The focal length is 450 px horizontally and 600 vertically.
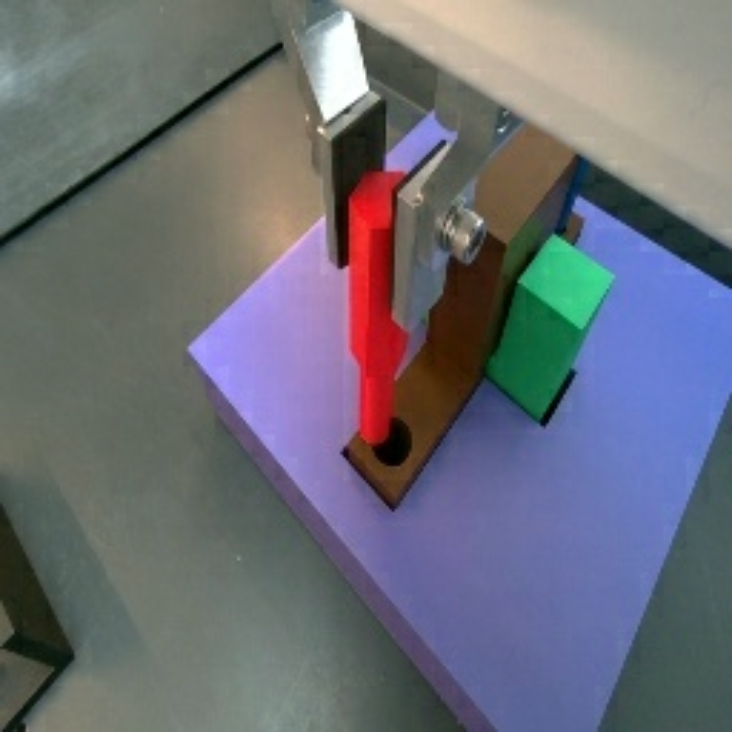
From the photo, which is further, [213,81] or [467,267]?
[213,81]

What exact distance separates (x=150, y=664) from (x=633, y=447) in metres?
0.256

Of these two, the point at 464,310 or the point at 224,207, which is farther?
the point at 224,207

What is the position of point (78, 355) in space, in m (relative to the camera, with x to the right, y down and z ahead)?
(-0.199, -0.005, 0.315)

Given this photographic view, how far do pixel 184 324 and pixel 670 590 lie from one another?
327mm

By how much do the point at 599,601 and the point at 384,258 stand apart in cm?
14.3

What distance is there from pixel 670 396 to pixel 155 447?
29.5 cm

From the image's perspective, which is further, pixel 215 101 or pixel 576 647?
pixel 215 101

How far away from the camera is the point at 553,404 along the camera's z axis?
228mm

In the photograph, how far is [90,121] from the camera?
0.392 metres

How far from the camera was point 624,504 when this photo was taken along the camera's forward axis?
20.2 cm

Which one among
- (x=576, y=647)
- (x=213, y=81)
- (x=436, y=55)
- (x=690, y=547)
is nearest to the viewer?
(x=436, y=55)

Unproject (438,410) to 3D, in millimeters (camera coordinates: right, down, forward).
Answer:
(39, 16, 214)

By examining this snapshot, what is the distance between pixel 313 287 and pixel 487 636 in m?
0.165

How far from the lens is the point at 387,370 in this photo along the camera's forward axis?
177 mm

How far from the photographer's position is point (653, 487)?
206 millimetres

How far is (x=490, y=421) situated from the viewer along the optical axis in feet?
0.730

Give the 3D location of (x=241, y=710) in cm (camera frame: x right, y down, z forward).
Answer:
(-5.7, 12.8, 21.8)

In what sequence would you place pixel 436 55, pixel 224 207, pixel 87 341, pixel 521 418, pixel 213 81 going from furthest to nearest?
pixel 213 81 > pixel 224 207 > pixel 87 341 > pixel 521 418 > pixel 436 55

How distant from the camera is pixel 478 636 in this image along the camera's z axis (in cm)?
18.0

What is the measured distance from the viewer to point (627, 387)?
0.229m

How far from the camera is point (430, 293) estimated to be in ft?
0.471
